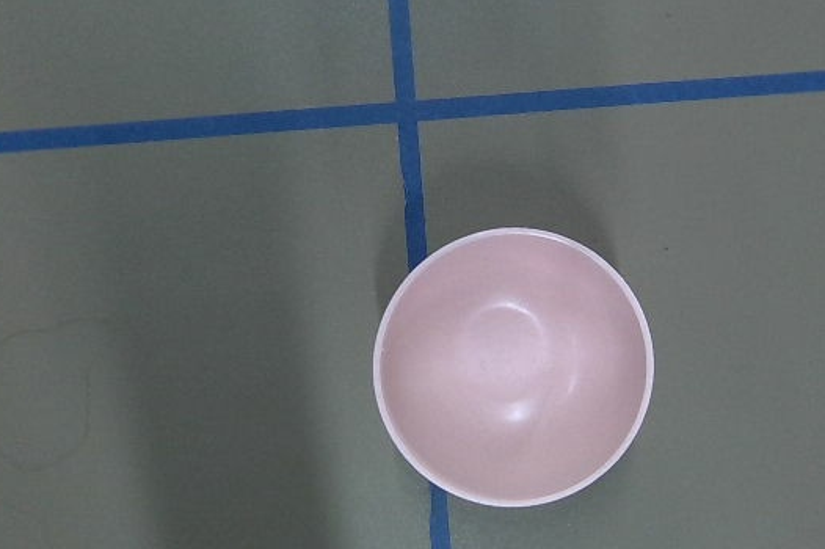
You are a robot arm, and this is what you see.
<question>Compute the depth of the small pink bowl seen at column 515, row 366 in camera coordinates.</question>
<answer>0.365 metres</answer>
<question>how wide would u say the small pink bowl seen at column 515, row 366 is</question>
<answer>0.123 metres</answer>
